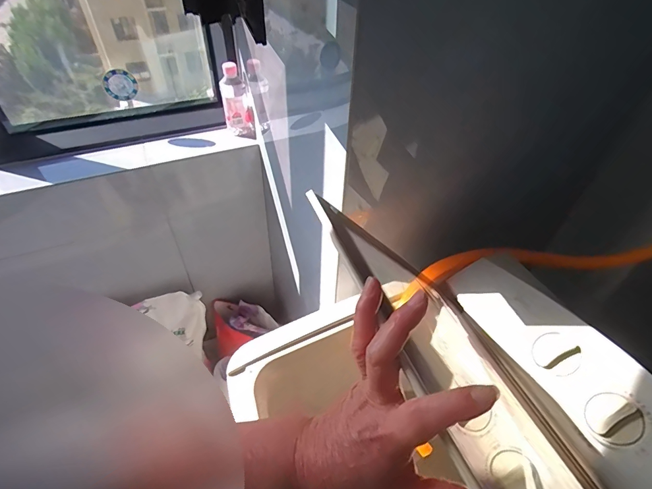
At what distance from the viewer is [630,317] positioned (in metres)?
0.659

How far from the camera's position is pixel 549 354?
0.513 m

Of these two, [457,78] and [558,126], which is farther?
[558,126]

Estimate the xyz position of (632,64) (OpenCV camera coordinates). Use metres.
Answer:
(0.487, -0.286, 0.605)

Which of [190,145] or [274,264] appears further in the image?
[274,264]

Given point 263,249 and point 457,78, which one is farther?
point 263,249

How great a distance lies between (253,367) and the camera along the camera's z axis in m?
0.577

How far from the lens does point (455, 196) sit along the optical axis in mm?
675

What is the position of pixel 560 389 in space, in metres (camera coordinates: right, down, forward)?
(0.306, 0.189, 0.496)

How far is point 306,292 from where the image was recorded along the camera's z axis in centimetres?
126.5

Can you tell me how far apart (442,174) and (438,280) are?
0.580 feet

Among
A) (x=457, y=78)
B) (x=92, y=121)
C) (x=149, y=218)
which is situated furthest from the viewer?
(x=149, y=218)

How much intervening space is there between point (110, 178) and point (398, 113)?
0.741m

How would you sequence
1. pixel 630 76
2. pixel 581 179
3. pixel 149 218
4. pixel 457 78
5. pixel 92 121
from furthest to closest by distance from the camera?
pixel 149 218, pixel 92 121, pixel 581 179, pixel 630 76, pixel 457 78

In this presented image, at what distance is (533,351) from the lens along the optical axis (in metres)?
0.527

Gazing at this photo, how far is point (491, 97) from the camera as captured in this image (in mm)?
596

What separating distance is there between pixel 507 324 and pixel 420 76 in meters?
0.380

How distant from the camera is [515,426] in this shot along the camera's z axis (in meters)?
0.518

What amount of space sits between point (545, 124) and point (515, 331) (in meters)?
0.357

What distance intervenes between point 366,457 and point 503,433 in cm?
37.7

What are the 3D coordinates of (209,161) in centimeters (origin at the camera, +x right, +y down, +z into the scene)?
(-30.9, -22.0, 101.3)

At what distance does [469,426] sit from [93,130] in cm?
104.4

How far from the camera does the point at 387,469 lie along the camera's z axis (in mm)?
236
